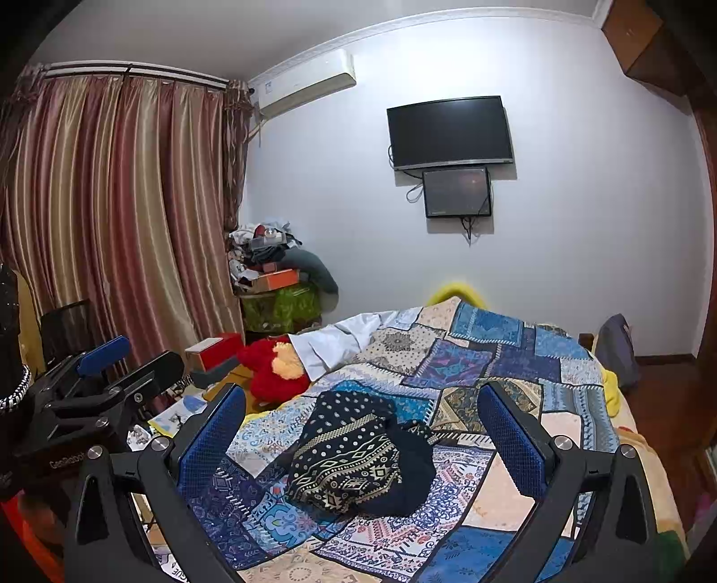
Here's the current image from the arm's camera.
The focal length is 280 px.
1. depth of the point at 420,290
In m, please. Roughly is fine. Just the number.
1.8
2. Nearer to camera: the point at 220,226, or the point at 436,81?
point at 436,81
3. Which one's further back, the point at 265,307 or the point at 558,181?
point at 265,307
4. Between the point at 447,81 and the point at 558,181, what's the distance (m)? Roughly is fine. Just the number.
0.9
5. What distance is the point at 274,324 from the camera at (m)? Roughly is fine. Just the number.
1.8
